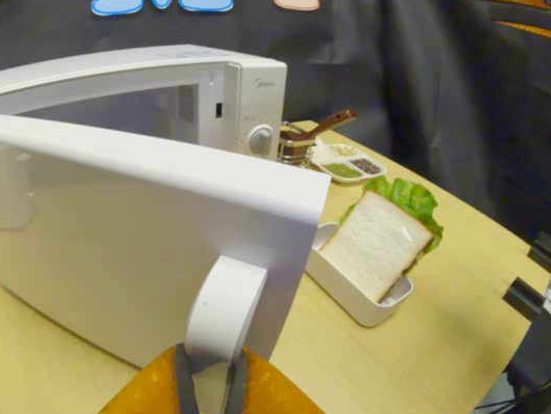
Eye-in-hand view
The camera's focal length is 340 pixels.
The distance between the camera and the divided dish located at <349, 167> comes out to 73.5 cm.
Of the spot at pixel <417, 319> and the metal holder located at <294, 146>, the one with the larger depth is the metal holder located at <294, 146>.
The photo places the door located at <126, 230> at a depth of 14.7 cm.
